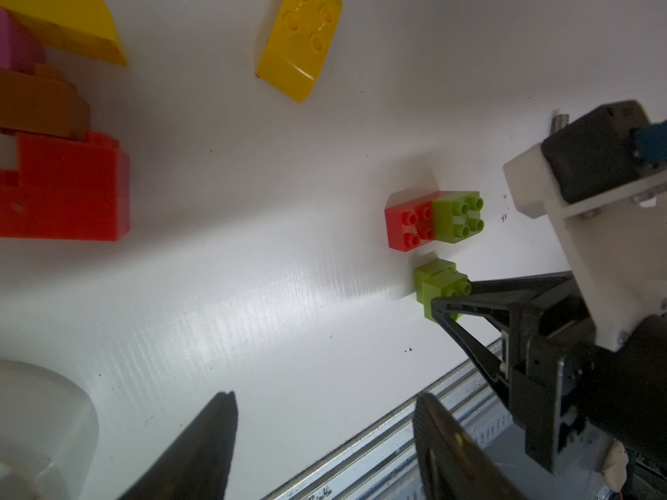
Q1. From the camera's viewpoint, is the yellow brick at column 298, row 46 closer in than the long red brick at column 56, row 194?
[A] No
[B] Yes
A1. [A] No

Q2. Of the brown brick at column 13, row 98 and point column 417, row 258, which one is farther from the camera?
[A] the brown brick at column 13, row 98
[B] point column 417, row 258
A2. [B] point column 417, row 258

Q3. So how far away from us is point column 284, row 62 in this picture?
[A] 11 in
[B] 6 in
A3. [B] 6 in

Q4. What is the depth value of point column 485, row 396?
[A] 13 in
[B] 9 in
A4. [A] 13 in

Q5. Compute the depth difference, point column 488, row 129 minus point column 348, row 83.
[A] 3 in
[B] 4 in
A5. [A] 3 in

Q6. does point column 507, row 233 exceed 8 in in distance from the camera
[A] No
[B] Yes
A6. [B] Yes

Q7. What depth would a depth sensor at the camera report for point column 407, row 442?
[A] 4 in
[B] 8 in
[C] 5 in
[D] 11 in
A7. [D] 11 in

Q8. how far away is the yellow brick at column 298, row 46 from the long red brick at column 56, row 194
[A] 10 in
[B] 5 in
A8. [B] 5 in

